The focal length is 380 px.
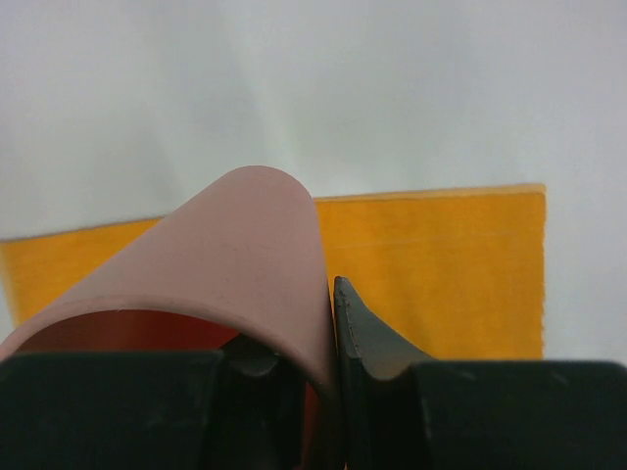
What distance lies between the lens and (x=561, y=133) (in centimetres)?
45.2

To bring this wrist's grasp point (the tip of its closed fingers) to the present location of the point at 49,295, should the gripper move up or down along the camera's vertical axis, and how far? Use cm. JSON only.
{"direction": "down", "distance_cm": 3.4}

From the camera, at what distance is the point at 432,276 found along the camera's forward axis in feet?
1.392

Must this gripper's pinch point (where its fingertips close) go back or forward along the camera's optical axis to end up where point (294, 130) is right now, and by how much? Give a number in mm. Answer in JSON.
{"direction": "forward", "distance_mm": 226}

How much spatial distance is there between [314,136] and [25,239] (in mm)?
276

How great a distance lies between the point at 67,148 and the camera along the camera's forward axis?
0.330 metres

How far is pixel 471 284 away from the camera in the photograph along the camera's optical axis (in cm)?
43.8

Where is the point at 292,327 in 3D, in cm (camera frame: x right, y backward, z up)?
(-0.6, -8.4, -2.0)

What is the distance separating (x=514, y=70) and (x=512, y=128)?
6.4 centimetres

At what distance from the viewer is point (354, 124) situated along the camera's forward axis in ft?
1.278

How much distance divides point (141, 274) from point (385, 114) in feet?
1.188

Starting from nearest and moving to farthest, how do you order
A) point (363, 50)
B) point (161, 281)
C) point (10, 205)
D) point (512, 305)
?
point (161, 281) → point (10, 205) → point (363, 50) → point (512, 305)

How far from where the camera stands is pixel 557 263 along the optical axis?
0.467 m

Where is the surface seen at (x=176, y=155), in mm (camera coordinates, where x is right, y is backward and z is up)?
(-131, -352, 74)

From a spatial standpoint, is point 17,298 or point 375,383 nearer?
point 375,383

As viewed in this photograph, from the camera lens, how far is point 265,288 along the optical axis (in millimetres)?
89

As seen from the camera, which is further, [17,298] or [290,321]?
[17,298]

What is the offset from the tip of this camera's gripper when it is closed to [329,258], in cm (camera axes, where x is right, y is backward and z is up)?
(1.0, -24.4, -0.5)

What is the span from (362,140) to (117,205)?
9.58 inches

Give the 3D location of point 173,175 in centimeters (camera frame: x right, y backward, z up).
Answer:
(-13.4, -35.3, 5.5)

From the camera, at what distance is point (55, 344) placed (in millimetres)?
85

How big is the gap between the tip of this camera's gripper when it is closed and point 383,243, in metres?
0.267

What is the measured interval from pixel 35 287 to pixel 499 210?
18.70 inches

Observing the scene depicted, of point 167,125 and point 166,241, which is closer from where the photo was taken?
point 166,241

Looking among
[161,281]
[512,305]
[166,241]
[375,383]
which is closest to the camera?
[375,383]

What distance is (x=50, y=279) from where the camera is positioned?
13.24 inches

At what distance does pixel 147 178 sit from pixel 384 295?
26.3cm
